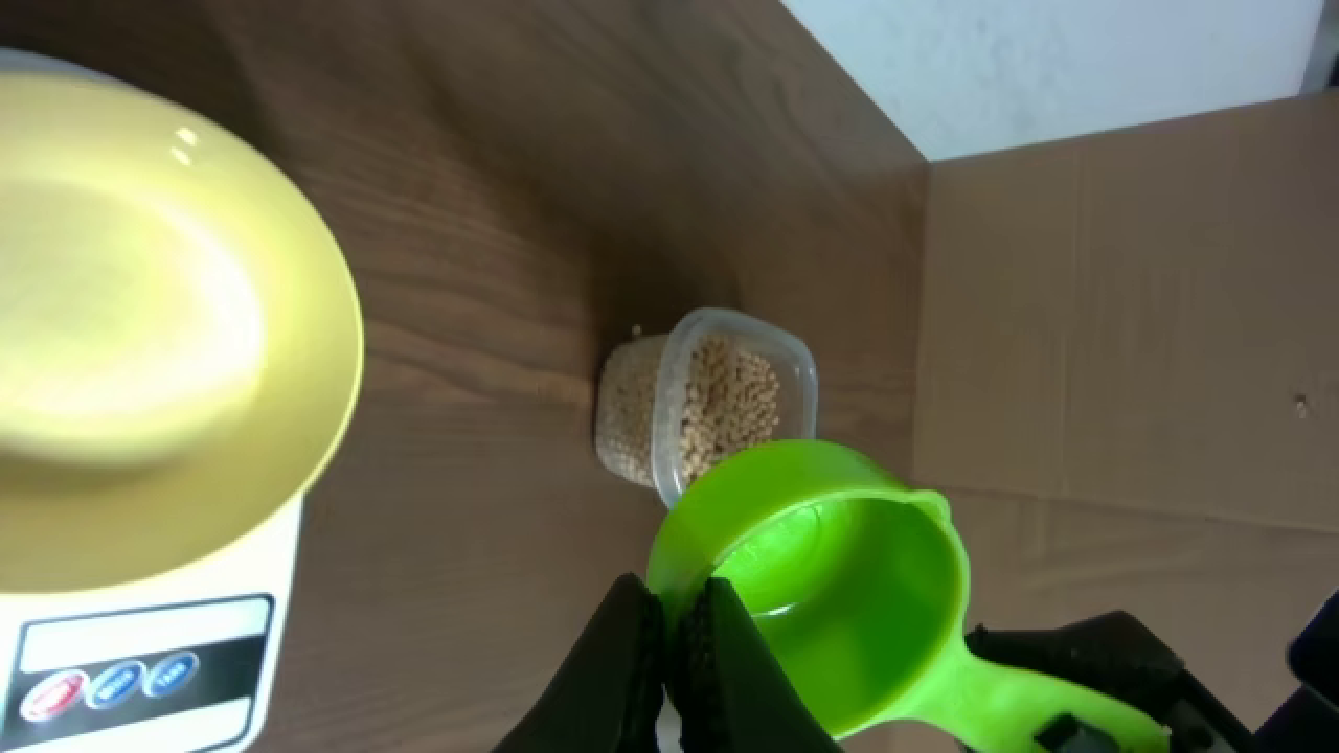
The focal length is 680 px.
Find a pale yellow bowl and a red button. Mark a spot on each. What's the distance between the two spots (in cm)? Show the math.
Pale yellow bowl: pixel (183, 325), depth ≈ 20.2 cm
Red button: pixel (57, 691), depth ≈ 20.2 cm
Offset across the image ≈ 11.6 cm
Depth offset = 20.2 - 20.2 = 0.0 cm
Straight-line distance = √(offset across the image² + depth offset²) = √(11.6² + 0.0²) = 11.6 cm
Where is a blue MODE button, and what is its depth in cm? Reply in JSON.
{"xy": [174, 670], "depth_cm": 22.5}
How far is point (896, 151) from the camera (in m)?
0.79
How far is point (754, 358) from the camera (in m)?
0.46
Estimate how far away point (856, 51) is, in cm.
64.4
